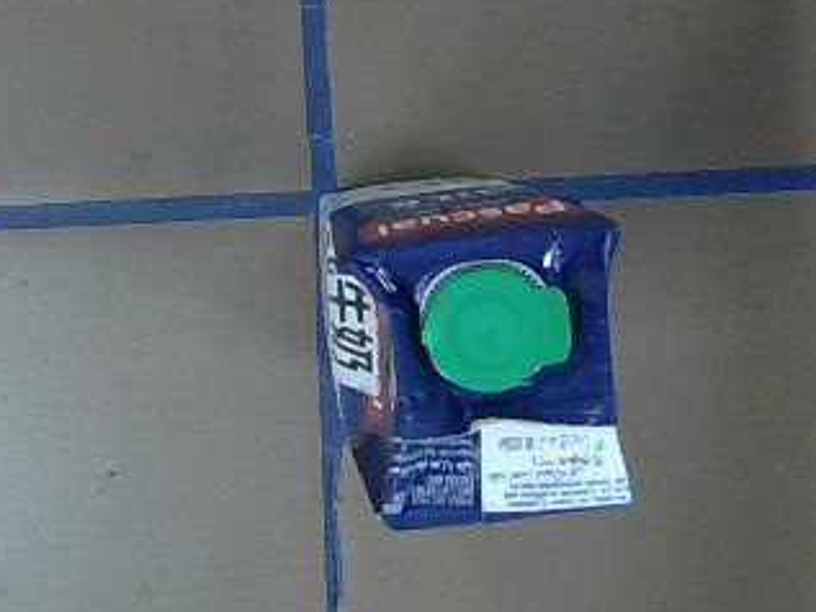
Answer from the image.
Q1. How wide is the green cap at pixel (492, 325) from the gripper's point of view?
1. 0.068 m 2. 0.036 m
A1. 2.

